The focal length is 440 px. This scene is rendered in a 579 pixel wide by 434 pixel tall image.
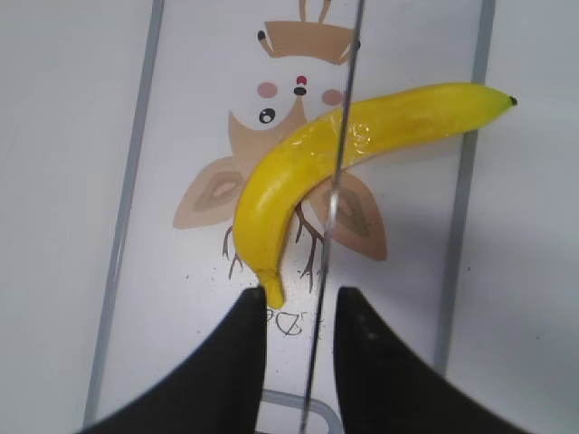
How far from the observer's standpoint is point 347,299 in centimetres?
11.0

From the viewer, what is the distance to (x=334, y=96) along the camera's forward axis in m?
0.286

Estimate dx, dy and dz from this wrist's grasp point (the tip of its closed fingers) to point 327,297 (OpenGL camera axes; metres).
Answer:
(0.021, -0.026, -0.159)

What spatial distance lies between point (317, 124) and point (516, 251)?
14.6 centimetres

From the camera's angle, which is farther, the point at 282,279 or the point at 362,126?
the point at 282,279

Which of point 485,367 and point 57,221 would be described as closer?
point 485,367

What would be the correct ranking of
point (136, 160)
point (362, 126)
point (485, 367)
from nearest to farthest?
point (362, 126), point (485, 367), point (136, 160)

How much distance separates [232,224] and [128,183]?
0.085m

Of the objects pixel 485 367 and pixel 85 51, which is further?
pixel 85 51

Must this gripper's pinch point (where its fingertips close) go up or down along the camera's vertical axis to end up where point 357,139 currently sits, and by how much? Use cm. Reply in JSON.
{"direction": "up", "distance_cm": 6.9}

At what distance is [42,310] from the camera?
1.011 ft

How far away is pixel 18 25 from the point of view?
0.318m

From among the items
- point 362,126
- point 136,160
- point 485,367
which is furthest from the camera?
point 136,160

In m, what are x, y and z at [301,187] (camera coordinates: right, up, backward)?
(0.006, 0.010, -0.258)

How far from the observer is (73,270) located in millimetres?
306

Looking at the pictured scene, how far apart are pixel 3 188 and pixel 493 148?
0.332m

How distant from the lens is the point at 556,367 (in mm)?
270

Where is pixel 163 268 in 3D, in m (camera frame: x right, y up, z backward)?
(-0.085, -0.042, -0.293)

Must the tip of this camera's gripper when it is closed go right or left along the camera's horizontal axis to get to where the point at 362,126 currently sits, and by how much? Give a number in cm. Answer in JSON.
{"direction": "right", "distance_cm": 3.8}

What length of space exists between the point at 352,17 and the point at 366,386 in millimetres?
259

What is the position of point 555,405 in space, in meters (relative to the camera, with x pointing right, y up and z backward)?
(0.158, -0.121, -0.269)

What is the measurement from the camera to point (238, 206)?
0.852 ft

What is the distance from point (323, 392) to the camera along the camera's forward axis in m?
0.278

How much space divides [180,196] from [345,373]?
21.4cm

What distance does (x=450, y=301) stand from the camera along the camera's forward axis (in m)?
0.273

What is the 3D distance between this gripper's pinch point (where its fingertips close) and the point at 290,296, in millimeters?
164

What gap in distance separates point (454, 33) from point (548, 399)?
23.1cm
